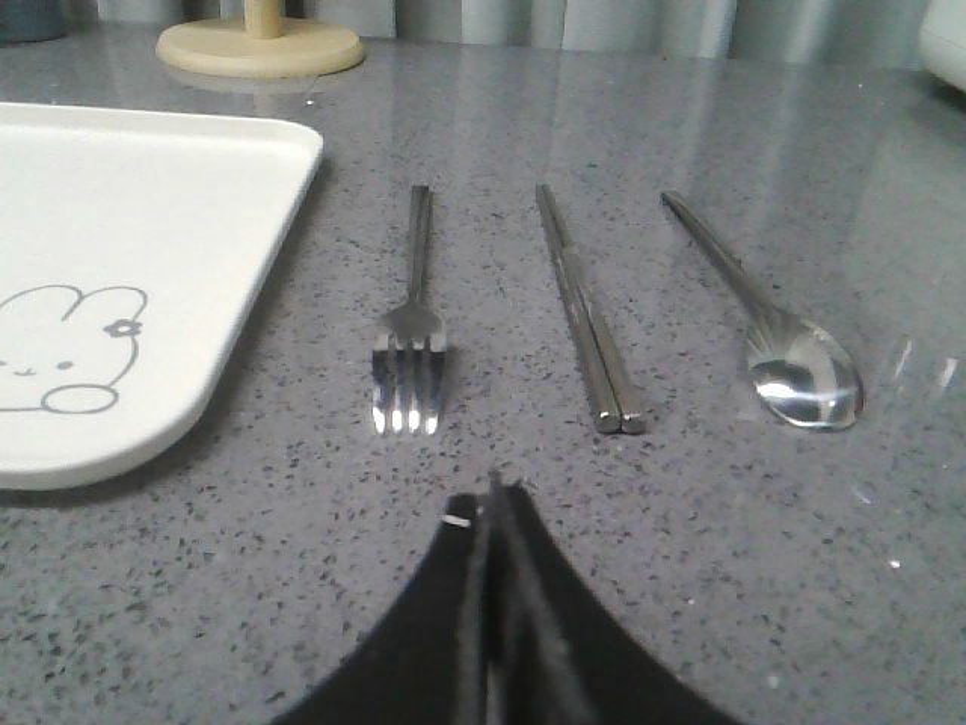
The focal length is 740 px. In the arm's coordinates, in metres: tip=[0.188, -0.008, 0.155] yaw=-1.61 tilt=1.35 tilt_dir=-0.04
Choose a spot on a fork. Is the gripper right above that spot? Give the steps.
Fork: at (411, 323)
Going straight down, the gripper lands: below the image
Gap right in the image ≈ -0.025 m
Gap up in the image ≈ 0.124 m
Image right, in the arm's axes = (cos(yaw), sin(yaw)) = (cos(-1.61), sin(-1.61)) = (-0.039, -0.999)
Image up, in the arm's axes = (-sin(yaw), cos(yaw)) = (0.999, -0.039)
Move = gap right × image right + gap up × image up = -0.025 × (-0.039, -0.999) + 0.124 × (0.999, -0.039) = (0.125, 0.020) m
New position = tip + move = (0.188, -0.008) + (0.125, 0.020) = (0.313, 0.012) m
Length of the move = √(0.125² + 0.020²) = 0.127 m
Lined up (within 0.02 m)? 0.127 ≥ 0.02, so no
